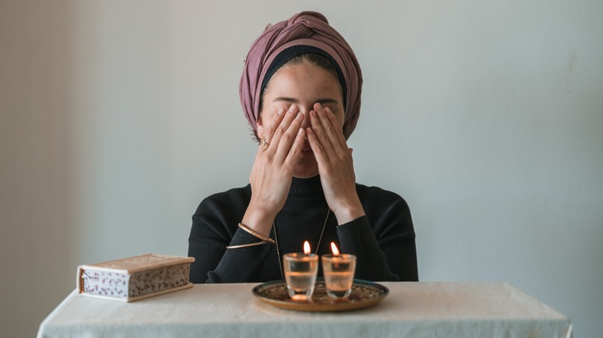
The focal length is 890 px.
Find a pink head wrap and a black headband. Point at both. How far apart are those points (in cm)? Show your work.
Pink head wrap: at (301, 36), depth ≈ 169.4 cm
Black headband: at (298, 52), depth ≈ 165.2 cm
Difference in the image plane ≈ 3.7 cm
Depth difference = 169.4 − 165.2 = 4.2 cm
Straight-line distance = √(difference in the image plane² + depth difference²) = √(3.7² + 4.2²) = 5.6 cm
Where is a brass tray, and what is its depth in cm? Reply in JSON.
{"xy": [321, 297], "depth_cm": 120.8}
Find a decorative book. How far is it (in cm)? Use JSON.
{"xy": [134, 277], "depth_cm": 121.7}
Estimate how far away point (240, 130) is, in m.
1.93
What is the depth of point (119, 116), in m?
1.90
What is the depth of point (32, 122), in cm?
186.6
